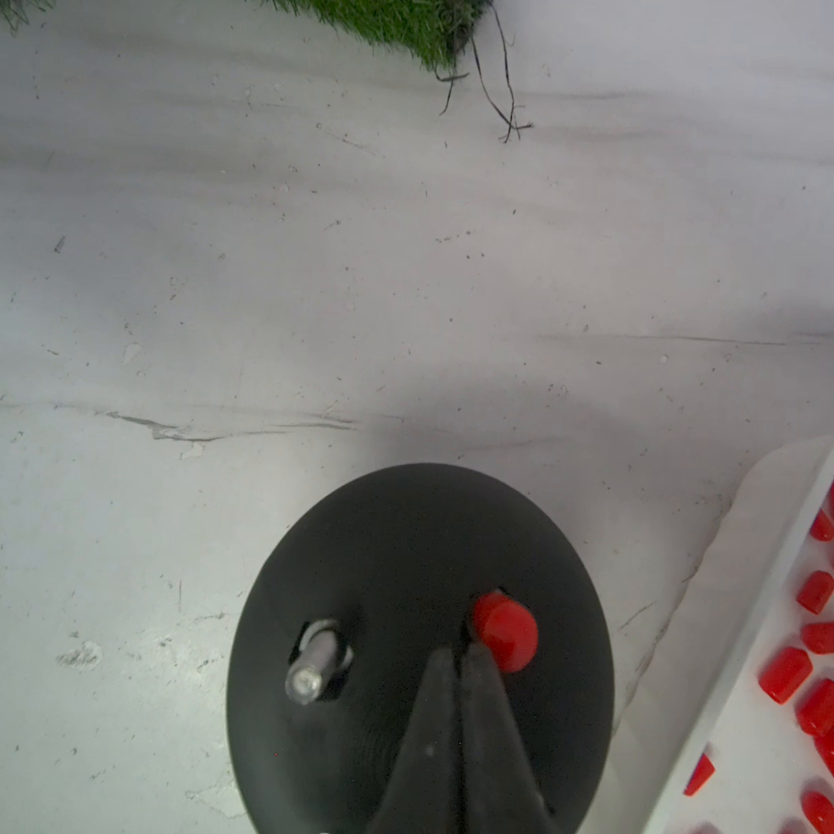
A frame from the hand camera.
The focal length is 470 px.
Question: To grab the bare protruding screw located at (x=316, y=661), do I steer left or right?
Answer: left

